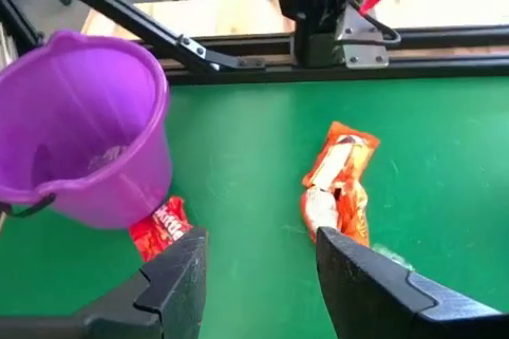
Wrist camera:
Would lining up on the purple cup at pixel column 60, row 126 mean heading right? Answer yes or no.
No.
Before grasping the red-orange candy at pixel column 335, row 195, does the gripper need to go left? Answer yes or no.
No.
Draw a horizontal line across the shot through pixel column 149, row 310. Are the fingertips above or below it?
Above.
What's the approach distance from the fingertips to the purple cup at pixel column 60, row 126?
9.9 inches.
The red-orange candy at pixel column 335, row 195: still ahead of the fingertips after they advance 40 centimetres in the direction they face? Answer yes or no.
No.
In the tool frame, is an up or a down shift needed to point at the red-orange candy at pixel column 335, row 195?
Down.
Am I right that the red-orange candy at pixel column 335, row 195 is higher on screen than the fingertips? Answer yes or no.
Yes.
